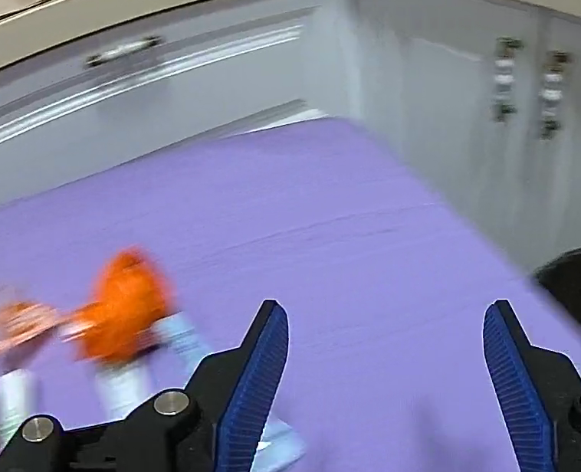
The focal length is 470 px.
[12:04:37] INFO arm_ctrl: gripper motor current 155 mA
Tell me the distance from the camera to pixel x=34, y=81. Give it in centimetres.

59.8

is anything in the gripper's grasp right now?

no, there's nothing visible between the fingers.

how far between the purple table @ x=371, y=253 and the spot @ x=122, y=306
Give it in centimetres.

13.6

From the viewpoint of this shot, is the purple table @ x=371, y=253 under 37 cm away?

yes

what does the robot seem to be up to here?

it looks like it may be picking up or clearing small items from a surface, though the exact task isn't clear.

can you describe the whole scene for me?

a purple tabletop fills most of the view, with a blurry bright orange object and some paler bits gathered at the lower left. pale cabinet-like panels with metal fittings are in the background. two dark gripper fingers poke in from the bottom.

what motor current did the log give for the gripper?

the log gives a gripper motor current of 155 mA.

